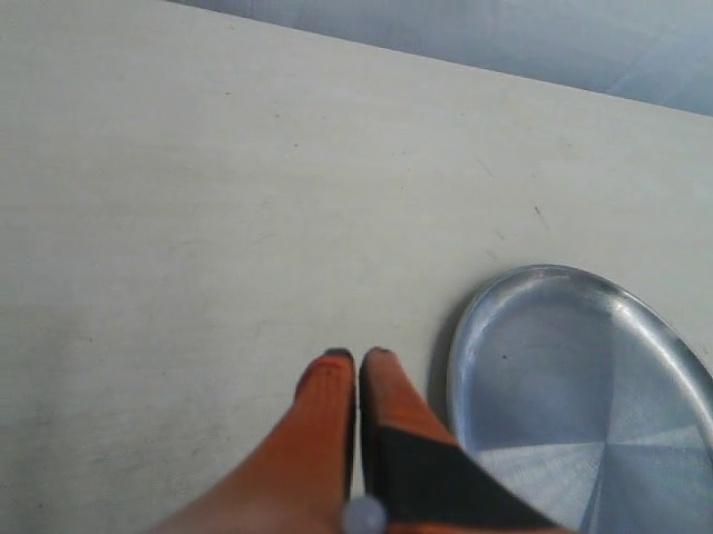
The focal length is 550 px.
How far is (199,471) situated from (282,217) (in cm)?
16.2

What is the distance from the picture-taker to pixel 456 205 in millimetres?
436

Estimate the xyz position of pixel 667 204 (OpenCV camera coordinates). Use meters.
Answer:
(0.312, -0.038, 0.555)

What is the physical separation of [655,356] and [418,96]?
285 millimetres

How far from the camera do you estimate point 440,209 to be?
1.397 ft

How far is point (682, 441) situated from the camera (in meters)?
0.39

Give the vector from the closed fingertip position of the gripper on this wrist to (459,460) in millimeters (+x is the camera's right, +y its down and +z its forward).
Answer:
(13, -2, -44)

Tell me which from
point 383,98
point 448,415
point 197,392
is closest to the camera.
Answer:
point 197,392

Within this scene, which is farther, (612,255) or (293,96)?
(612,255)

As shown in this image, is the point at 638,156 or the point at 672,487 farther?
the point at 638,156

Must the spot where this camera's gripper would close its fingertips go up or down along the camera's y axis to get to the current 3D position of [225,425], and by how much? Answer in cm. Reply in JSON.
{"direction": "down", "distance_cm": 6.2}

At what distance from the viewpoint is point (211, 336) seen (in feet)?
1.00

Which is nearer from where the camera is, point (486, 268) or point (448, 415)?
point (448, 415)

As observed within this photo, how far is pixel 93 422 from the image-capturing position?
26.1cm

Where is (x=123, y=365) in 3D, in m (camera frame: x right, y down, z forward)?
(-0.118, 0.062, 0.279)

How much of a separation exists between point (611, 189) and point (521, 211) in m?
0.13

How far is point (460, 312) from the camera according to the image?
381 millimetres

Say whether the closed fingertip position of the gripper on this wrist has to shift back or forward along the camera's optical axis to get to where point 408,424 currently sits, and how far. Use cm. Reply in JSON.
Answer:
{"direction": "back", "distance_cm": 3.5}

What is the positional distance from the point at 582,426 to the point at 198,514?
36.1cm

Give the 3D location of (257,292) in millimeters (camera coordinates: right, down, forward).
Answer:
(-59, 30, 329)

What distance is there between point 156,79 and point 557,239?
0.34 m

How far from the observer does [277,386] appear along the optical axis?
0.30 m

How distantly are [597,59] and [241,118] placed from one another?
509 mm

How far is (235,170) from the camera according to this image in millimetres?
369

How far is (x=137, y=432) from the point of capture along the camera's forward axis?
266 millimetres

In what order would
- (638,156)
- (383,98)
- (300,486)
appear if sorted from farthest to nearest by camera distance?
(638,156)
(383,98)
(300,486)

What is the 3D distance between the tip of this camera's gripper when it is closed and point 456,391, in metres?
0.23
